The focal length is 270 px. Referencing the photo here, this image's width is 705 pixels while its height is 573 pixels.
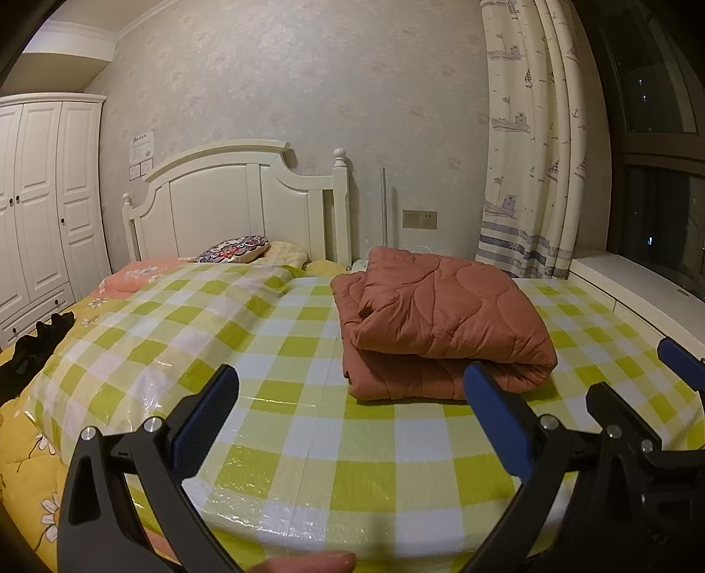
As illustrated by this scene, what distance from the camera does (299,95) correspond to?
1109mm

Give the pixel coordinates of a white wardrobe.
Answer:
(39, 198)

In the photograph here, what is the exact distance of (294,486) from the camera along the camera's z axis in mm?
201

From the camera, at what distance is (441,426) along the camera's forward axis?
26.2 cm

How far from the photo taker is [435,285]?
1.101 ft

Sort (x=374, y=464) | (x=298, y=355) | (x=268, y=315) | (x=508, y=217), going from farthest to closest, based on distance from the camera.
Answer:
(x=508, y=217), (x=268, y=315), (x=298, y=355), (x=374, y=464)

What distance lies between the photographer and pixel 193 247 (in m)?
1.410

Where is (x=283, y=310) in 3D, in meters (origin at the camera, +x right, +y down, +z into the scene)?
(-0.139, 0.041, 0.543)

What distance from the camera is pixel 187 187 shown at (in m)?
1.274

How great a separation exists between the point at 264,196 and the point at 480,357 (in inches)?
51.19

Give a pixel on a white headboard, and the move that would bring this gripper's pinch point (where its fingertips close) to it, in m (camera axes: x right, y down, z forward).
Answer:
(246,194), offset (-0.543, -0.539, 1.152)

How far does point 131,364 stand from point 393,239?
4.101 ft

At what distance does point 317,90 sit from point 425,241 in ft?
3.183

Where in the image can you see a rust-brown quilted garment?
(436,317)

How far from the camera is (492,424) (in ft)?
0.263

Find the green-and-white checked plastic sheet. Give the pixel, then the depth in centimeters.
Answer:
[308, 423], 27.9 centimeters

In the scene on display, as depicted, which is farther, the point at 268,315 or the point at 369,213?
the point at 369,213

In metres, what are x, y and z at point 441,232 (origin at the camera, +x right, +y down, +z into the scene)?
(0.463, -0.302, 1.322)

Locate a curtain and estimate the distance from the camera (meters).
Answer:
(528,145), 0.775 meters

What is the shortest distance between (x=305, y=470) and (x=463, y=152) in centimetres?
141.4

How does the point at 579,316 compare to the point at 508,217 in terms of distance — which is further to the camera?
the point at 508,217

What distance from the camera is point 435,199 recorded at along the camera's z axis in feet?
4.145
